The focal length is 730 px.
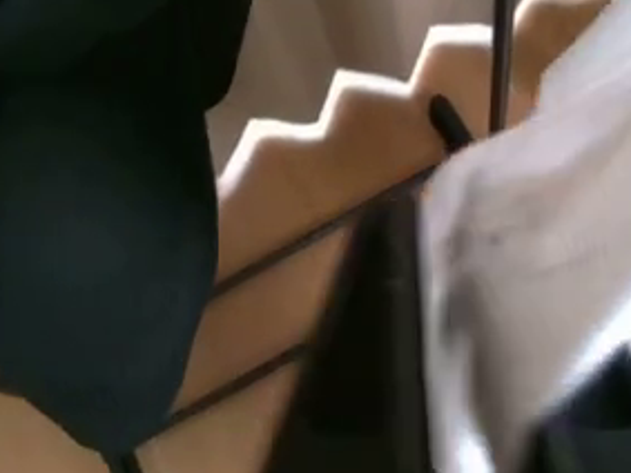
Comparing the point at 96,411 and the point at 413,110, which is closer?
the point at 96,411

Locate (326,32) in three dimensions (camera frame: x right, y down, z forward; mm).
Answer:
(21, -328, 1178)

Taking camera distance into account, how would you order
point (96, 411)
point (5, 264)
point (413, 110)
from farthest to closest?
point (413, 110)
point (96, 411)
point (5, 264)

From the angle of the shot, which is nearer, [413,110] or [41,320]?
[41,320]

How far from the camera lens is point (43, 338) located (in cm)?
43.1

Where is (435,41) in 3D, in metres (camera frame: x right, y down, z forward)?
(0.224, -0.362, 1.339)

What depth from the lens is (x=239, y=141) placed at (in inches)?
50.37

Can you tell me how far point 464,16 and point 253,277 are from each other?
1.930 ft

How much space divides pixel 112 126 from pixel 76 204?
0.154 feet

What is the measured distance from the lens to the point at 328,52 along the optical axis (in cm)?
123.2

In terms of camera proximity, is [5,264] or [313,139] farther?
[313,139]

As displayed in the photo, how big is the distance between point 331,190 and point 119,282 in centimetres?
89.6

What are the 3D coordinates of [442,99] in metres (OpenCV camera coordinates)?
(0.234, -0.253, 1.325)

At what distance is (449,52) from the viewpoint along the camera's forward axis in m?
1.364

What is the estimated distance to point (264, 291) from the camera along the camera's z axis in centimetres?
128.0

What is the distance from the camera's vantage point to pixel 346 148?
1343 millimetres

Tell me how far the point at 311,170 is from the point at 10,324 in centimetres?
95.4

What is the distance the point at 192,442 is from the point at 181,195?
82.9 centimetres

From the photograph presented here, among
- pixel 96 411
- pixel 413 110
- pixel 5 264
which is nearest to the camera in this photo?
pixel 5 264

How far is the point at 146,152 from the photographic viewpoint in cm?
44.1

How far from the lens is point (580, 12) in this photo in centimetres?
133.5

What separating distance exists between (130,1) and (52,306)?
171 millimetres

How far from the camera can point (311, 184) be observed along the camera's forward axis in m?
1.331
